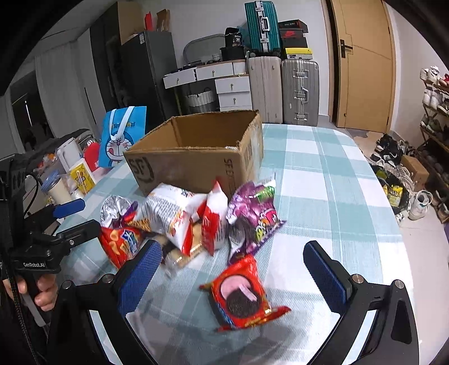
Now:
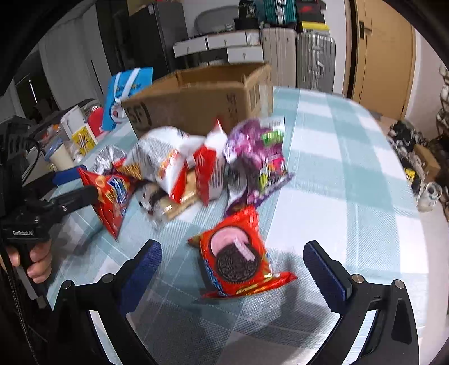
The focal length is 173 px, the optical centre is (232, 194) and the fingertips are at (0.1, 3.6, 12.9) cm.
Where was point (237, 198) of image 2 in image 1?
[238, 248]
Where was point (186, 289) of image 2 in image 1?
[201, 325]
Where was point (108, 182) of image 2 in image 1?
[121, 236]
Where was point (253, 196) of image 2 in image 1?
[251, 247]
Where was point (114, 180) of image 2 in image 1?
[126, 233]
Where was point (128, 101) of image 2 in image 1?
[129, 152]
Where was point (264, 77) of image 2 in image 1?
[255, 129]
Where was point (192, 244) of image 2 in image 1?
[203, 289]
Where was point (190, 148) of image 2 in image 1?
[194, 206]
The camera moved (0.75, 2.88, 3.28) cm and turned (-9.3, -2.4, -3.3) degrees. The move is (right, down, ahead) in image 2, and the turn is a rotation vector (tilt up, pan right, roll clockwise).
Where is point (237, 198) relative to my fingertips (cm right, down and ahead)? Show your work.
In image 1: (238, 248)
Lens distortion: too large to triangulate
Estimated depth ≈ 17.7 cm
Right of the camera = (x - centre x) × depth / focal length = (237 - 232) × 17.7 / 173 = 0.5 cm
Down from the camera = (y - centre y) × depth / focal length = (198 - 194) × 17.7 / 173 = 0.4 cm
Offset = (right, down, depth) - fingertips = (0.5, 0.4, 17.7) - (0.1, 3.6, 12.9) = (0.4, -3.2, 4.8) cm
Would closing now pinch that exact spot? no
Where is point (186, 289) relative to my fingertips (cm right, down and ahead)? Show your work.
In image 1: (201, 325)
Lens distortion: too large to triangulate
Estimated depth ≈ 13.5 cm
Right of the camera ≈ -4.2 cm
Down from the camera ≈ 8.6 cm
Offset = (right, down, depth) - fingertips = (-4.2, 8.6, 13.5) - (0.1, 3.6, 12.9) = (-4.3, 5.0, 0.6) cm
Would closing now pinch that exact spot? no
